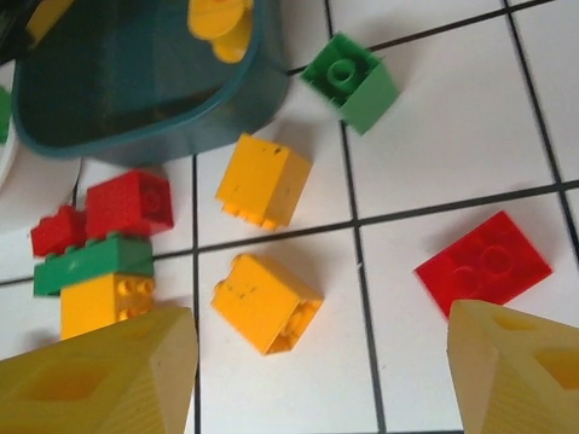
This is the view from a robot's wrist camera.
- Suppose the picture is spun 180°: on which side of the yellow brick seen at (x=270, y=306) does the green brick seen at (x=120, y=254) land, right or left?
= right
- Someone behind the camera is looking at the yellow brick seen at (x=270, y=306). Which way should they turn their head to see the green brick seen at (x=120, y=254), left or right?
= left
